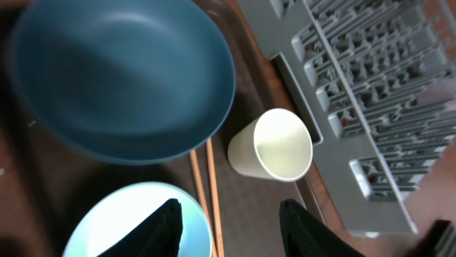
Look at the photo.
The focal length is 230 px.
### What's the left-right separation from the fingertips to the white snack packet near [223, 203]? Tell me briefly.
I can't find the white snack packet in this picture.

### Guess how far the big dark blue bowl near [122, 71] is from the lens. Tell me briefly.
About 10.3 inches.

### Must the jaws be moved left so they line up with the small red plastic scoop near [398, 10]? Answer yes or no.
I don't see a small red plastic scoop.

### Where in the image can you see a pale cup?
[274, 145]

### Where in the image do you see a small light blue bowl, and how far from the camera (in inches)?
[117, 228], 8.8 inches

